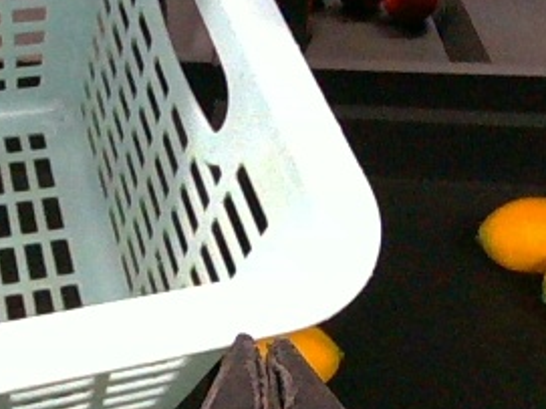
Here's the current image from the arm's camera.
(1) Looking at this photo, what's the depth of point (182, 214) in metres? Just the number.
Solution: 0.305
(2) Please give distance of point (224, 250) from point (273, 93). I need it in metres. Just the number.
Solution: 0.076
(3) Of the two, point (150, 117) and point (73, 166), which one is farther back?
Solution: point (73, 166)
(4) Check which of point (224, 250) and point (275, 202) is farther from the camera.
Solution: point (224, 250)
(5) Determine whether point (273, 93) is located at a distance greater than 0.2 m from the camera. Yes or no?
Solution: yes
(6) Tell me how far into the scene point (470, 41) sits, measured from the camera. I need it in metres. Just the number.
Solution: 1.055
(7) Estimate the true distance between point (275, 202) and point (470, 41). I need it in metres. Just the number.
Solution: 0.884
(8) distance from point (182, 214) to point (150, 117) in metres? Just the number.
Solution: 0.047
